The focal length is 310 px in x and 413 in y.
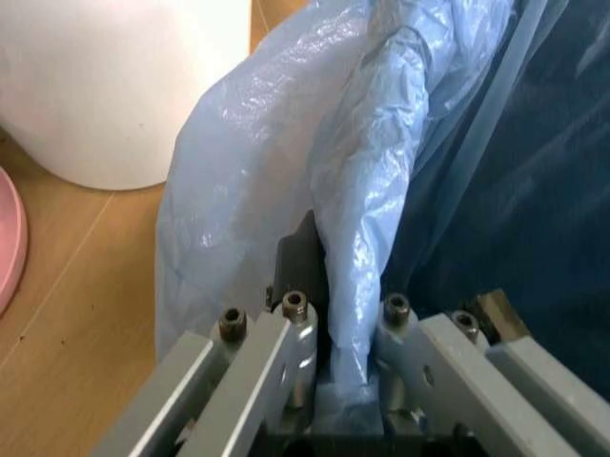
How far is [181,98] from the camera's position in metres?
0.324

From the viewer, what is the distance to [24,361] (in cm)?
33.2

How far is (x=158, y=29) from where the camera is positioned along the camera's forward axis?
0.853 feet

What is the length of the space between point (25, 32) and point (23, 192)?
223 mm

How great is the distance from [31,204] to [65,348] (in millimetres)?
147

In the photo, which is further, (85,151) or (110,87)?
(85,151)

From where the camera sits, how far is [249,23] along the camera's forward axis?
0.367 meters

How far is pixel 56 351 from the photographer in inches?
13.36

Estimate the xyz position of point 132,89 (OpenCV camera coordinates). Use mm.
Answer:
(-159, -98, 286)

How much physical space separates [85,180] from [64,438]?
0.712 feet

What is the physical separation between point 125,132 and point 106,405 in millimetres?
220

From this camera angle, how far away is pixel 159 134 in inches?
13.47

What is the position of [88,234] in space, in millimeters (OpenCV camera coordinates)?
(-265, 4, 380)

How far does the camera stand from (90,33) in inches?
9.31

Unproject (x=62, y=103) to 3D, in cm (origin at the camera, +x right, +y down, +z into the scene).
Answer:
(-22.1, -8.8, 28.3)

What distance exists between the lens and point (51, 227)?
0.376 metres

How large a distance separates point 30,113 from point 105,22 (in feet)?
0.436

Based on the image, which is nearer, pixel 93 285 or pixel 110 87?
pixel 110 87

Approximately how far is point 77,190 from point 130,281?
0.117 metres

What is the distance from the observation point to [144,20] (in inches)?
9.74

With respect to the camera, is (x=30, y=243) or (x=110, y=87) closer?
(x=110, y=87)
